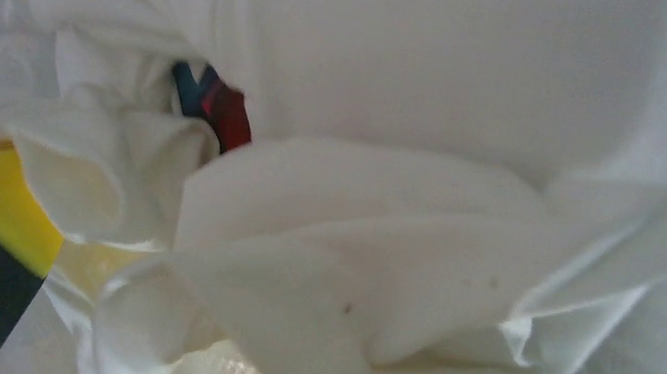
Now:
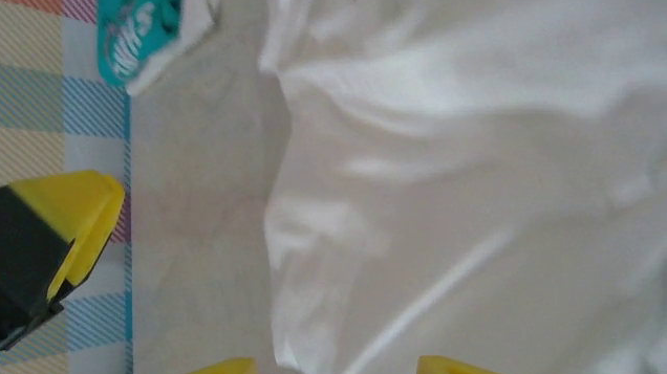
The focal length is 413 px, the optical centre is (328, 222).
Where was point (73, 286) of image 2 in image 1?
moved
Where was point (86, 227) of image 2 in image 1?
moved
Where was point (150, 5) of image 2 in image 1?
out of view
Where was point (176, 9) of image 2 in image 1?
out of view
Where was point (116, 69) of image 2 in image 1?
out of view
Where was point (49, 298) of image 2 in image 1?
moved
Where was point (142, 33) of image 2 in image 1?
out of view
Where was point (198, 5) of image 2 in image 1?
out of view
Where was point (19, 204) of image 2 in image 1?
moved
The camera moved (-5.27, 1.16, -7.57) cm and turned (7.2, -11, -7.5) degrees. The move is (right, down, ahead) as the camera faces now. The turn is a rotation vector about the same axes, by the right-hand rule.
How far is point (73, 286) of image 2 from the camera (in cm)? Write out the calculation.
Match in image 1: it moved, so can't triangulate
Depth by eye: about 23.3 cm
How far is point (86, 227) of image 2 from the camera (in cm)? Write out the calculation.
Match in image 1: it moved, so can't triangulate
Depth by eye: about 19.7 cm
